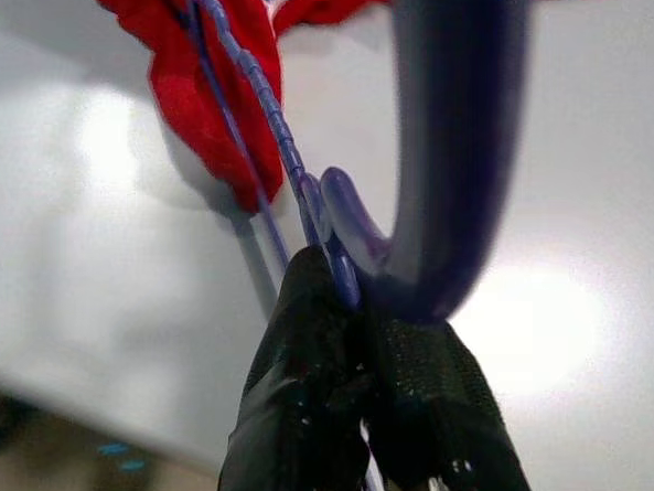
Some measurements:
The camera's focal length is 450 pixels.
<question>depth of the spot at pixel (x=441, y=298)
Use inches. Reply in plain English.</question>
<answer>The camera is 2.6 in from the spot at pixel (x=441, y=298).</answer>
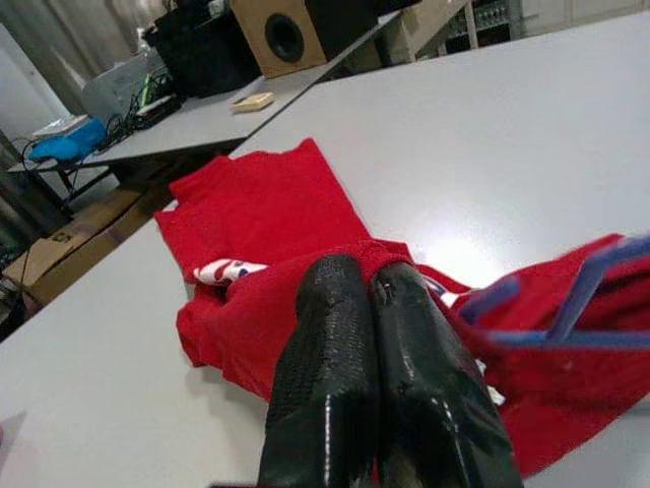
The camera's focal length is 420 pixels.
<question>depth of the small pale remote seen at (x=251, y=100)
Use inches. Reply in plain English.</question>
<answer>The camera is 32.9 in from the small pale remote seen at (x=251, y=100).</answer>
